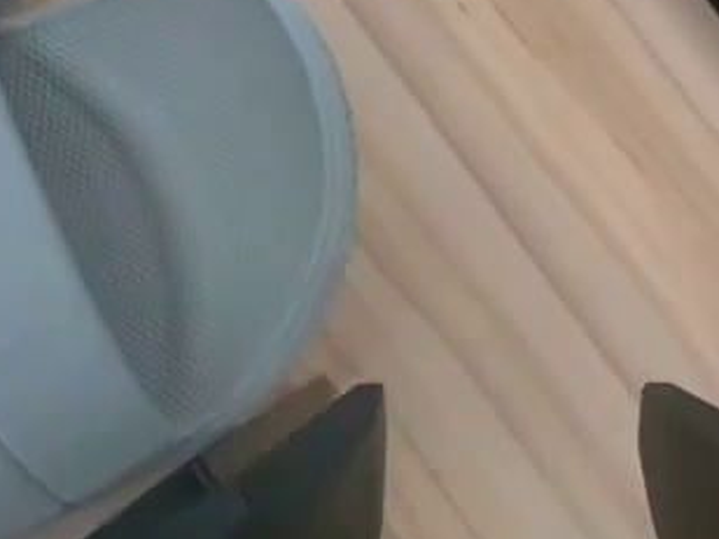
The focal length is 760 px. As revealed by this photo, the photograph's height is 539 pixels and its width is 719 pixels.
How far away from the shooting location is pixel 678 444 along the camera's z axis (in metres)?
0.09

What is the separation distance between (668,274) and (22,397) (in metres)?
0.26

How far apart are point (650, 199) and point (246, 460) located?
205mm

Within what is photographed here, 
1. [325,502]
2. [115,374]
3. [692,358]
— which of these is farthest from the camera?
[692,358]

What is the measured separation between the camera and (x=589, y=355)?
0.31 m

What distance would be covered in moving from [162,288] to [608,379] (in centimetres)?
21.2

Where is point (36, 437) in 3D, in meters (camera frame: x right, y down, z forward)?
(-0.056, 0.030, 0.139)

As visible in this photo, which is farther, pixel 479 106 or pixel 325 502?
pixel 479 106

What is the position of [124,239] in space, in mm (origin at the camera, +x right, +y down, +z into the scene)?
(-46, -6, 156)

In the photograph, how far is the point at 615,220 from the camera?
0.31m

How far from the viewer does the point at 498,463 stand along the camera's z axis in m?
0.31

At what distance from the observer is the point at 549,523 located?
306 mm

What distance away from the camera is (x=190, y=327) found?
156mm

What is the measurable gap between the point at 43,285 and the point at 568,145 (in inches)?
9.40

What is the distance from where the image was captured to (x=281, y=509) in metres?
0.07

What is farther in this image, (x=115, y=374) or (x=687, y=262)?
(x=687, y=262)

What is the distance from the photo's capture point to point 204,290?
0.16 meters

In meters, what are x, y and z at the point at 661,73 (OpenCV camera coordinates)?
(0.132, -0.085, 0.315)

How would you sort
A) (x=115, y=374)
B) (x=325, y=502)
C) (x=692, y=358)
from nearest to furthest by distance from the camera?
(x=325, y=502) < (x=115, y=374) < (x=692, y=358)

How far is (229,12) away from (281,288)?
5.8cm

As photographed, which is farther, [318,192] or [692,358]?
[692,358]

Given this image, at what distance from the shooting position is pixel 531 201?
31.8cm

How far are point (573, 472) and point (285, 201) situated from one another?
0.21 meters
